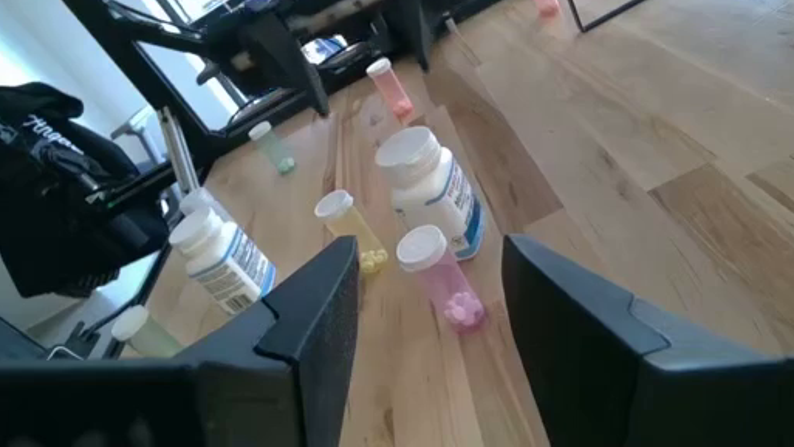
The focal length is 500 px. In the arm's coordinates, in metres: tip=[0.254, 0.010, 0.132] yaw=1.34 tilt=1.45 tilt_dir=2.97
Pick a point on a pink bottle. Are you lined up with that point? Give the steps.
Pink bottle: at (427, 259)
Where the gripper would land if lowered vertically: below the image
Offset right in the image ≈ -0.036 m
Offset up in the image ≈ 0.112 m
Image right, in the arm's axes = (cos(yaw), sin(yaw)) = (cos(1.34), sin(1.34)) = (0.229, 0.973)
Image up, in the arm's axes = (-sin(yaw), cos(yaw)) = (-0.973, 0.229)
Move = offset right × image right + offset up × image up = -0.036 × (0.229, 0.973) + 0.112 × (-0.973, 0.229) = (-0.117, -0.009) m
Goal = tip + move = (0.254, 0.010) + (-0.117, -0.009) = (0.137, 0.001) m
Distance to move = √((-0.117)² + (-0.009)²) = 0.117 m
Lined up (within 0.02 m)? 0.117 ≥ 0.02, so no
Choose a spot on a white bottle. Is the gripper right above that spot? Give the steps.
White bottle: at (231, 268)
Where the gripper would land if lowered vertically: below the image
Offset right in the image ≈ -0.197 m
Offset up in the image ≈ 0.205 m
Image right, in the arm's axes = (cos(yaw), sin(yaw)) = (cos(1.34), sin(1.34)) = (0.229, 0.973)
Image up, in the arm's axes = (-sin(yaw), cos(yaw)) = (-0.973, 0.229)
Move = offset right × image right + offset up × image up = -0.197 × (0.229, 0.973) + 0.205 × (-0.973, 0.229) = (-0.245, -0.145) m
Goal = tip + move = (0.254, 0.010) + (-0.245, -0.145) = (0.009, -0.135) m
Distance to move = √((-0.245)² + (-0.145)²) = 0.285 m
Lined up (within 0.02 m)? 0.285 ≥ 0.02, so no
